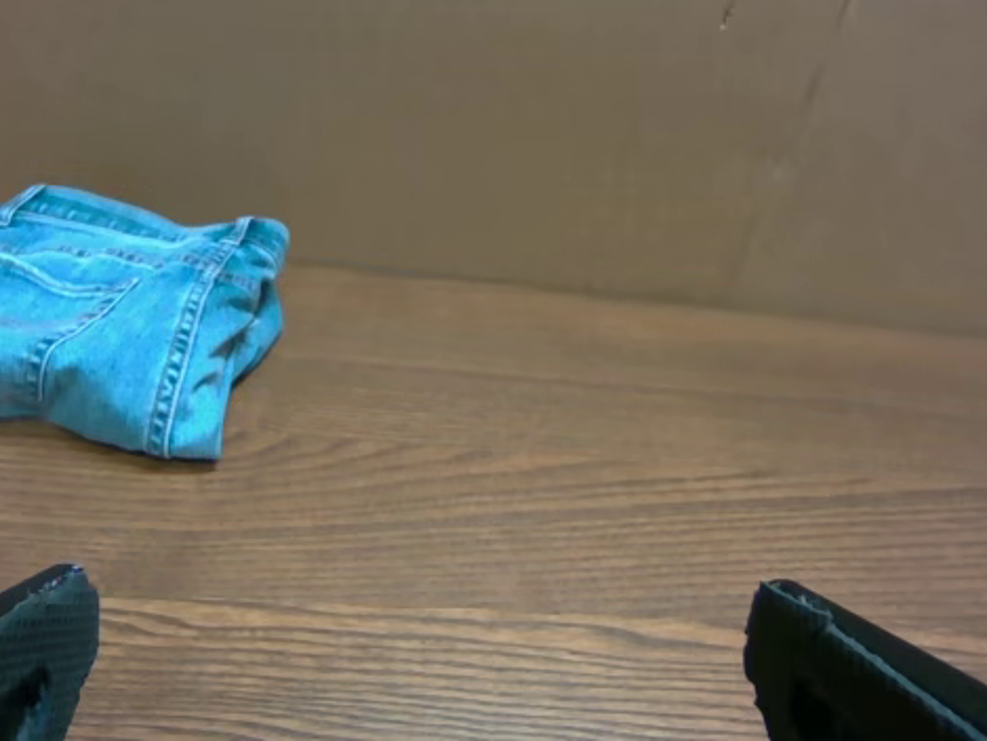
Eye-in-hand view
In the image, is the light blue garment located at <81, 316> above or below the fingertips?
Above.
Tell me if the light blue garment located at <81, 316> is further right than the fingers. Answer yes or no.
No.
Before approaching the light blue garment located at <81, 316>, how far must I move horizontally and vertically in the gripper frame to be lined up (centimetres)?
Left: 19.4 cm and down: 7.2 cm.
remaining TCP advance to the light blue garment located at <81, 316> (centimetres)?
Around 28.2 cm.
